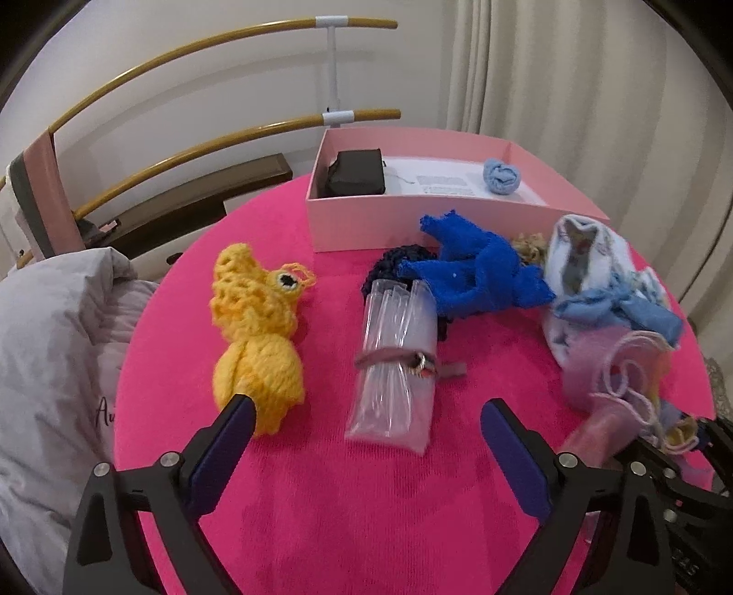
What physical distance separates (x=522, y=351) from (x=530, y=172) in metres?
0.313

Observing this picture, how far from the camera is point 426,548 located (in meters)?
0.102

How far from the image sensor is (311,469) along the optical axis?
0.130 m

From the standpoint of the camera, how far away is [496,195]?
31.4 centimetres

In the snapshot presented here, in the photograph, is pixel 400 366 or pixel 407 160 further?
pixel 407 160

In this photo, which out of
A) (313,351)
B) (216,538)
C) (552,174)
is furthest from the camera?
(552,174)

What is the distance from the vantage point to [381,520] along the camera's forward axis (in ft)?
0.373

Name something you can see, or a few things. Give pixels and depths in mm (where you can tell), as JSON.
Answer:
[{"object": "black pouch", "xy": [355, 174], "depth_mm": 260}, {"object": "pink box", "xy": [412, 220], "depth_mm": 221}, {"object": "blue sock ball", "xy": [502, 177], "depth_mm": 287}, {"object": "yellow crochet toy", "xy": [257, 339], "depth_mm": 143}, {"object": "grey pillow", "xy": [50, 330]}]

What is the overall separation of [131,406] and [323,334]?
0.148 m

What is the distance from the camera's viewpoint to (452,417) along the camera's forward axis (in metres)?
0.149

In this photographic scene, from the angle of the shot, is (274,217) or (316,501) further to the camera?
(274,217)

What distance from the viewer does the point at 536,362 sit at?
0.169 m

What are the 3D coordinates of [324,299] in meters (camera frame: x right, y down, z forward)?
(-0.031, -0.015, 0.209)

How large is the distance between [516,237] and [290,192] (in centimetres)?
27.2

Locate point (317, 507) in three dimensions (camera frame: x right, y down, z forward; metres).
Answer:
(-0.024, 0.093, 0.117)

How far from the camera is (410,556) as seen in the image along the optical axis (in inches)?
3.94

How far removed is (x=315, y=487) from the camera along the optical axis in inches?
4.89

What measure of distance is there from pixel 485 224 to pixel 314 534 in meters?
0.255
